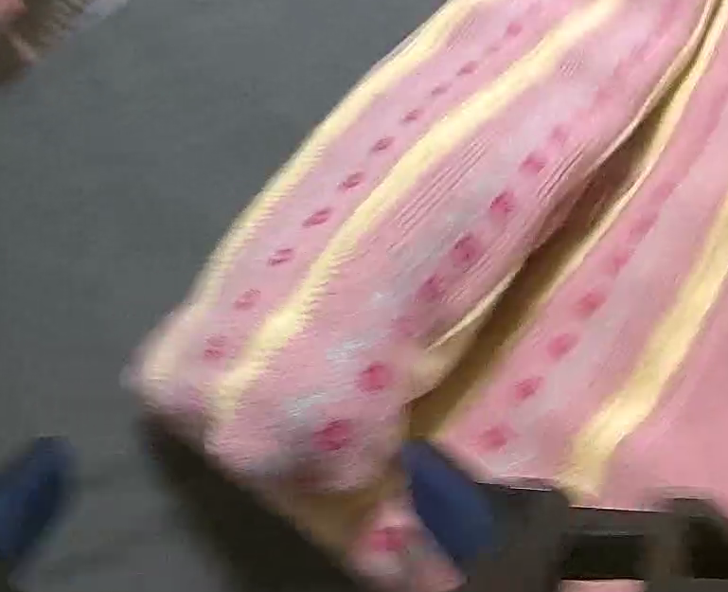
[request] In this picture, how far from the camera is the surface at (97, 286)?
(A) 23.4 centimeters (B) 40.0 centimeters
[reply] B
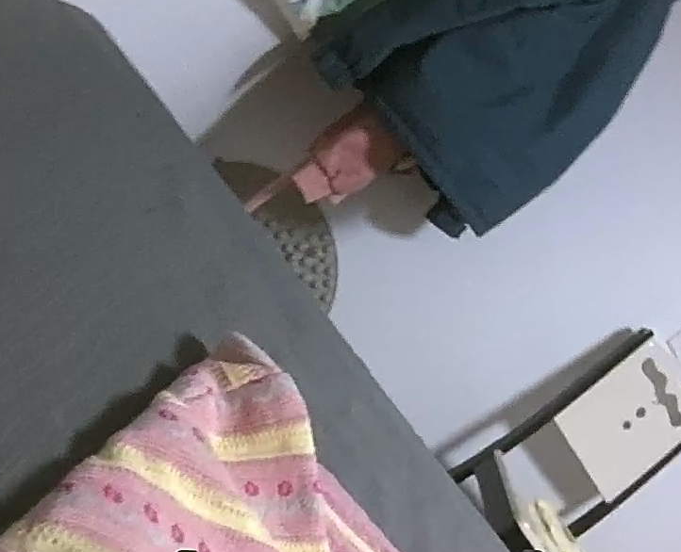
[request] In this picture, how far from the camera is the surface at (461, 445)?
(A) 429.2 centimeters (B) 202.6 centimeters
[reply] B
